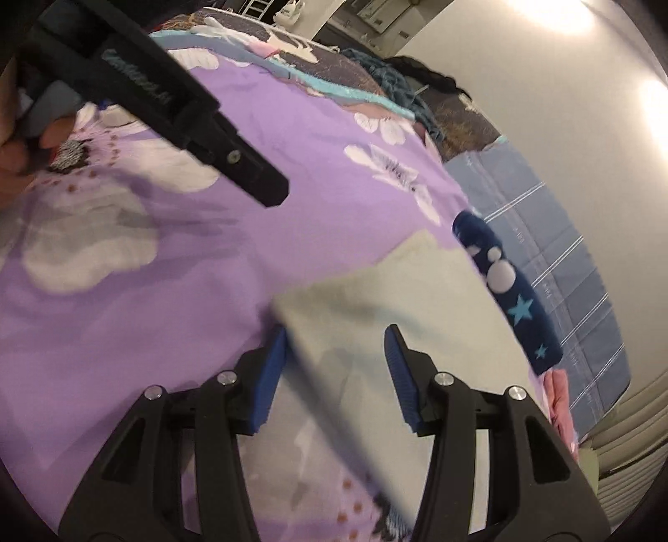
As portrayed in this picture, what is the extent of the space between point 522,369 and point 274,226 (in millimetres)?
343

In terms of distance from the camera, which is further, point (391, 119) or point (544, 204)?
point (544, 204)

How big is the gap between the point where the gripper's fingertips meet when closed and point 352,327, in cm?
1.2

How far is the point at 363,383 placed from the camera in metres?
0.123

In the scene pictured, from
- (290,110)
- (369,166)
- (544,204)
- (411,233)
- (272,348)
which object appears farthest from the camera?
(544,204)

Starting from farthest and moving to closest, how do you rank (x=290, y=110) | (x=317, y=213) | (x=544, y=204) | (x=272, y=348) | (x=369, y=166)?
(x=544, y=204)
(x=369, y=166)
(x=290, y=110)
(x=317, y=213)
(x=272, y=348)

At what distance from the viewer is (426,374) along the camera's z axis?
0.082m

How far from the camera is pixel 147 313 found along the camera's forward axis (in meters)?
0.087

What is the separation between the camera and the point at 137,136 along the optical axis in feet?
0.449

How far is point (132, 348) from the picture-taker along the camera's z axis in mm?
75

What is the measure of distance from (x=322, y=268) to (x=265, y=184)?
0.231 ft

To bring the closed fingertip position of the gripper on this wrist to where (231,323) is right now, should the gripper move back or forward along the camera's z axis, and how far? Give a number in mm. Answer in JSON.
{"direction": "back", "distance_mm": 20}

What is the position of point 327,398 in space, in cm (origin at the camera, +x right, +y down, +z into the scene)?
(-0.4, 6.3, 11.1)

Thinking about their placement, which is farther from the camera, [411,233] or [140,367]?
[411,233]

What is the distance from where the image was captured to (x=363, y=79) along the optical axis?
0.647 m

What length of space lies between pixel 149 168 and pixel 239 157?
0.096 m

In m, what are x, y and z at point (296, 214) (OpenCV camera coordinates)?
(-0.029, -0.038, 0.187)

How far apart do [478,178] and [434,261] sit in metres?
0.816

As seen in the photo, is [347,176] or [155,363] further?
[347,176]

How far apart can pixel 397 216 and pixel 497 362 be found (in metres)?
0.203

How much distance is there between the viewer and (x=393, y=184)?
0.379m

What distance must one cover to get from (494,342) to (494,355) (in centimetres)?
1.9

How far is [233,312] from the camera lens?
11.4 centimetres

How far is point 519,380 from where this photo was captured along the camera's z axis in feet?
0.767

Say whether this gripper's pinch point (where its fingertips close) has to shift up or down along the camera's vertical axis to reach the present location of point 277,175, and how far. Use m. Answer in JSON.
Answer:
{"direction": "up", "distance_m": 0.079}

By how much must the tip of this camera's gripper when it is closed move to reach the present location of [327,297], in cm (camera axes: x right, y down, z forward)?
(-0.6, -1.9, 1.0)

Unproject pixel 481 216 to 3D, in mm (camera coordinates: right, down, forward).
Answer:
(526, -178, 807)
